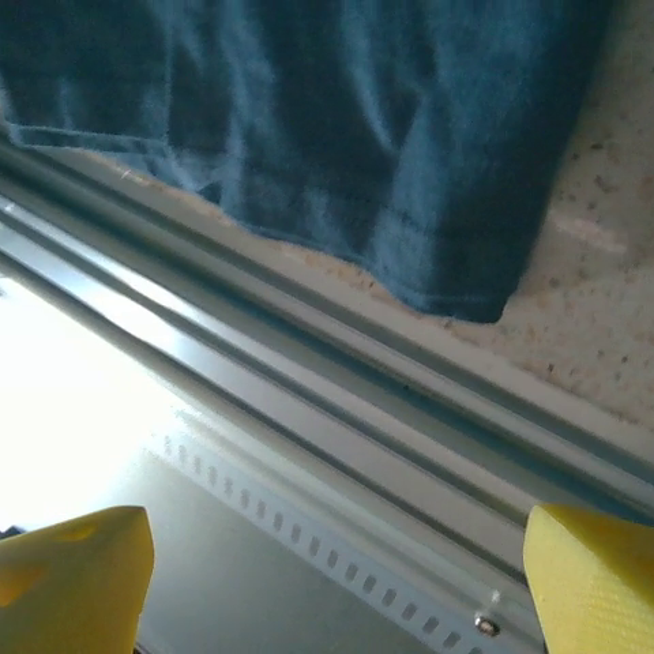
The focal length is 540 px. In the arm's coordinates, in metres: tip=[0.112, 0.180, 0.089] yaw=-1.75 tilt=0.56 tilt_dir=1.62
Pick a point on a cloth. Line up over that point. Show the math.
Cloth: pixel (386, 135)
Going straight down, the gripper lands at: (485, 318)
Error right in the image ≈ -0.027 m
Error up in the image ≈ 0.050 m
Image right, in the arm's axes = (cos(yaw), sin(yaw)) = (cos(-1.75), sin(-1.75)) = (-0.178, -0.984)
Image up, in the arm's axes = (-sin(yaw), cos(yaw)) = (0.984, -0.178)
Move = error right × image right + error up × image up = -0.027 × (-0.178, -0.984) + 0.050 × (0.984, -0.178) = (0.054, 0.018) m
Goal = tip + move = (0.112, 0.180) + (0.054, 0.018) = (0.166, 0.198) m
Length of the move = √(0.054² + 0.018²) = 0.057 m
Lined up before the move (within 0.02 m)? 0.057 ≥ 0.02, so no
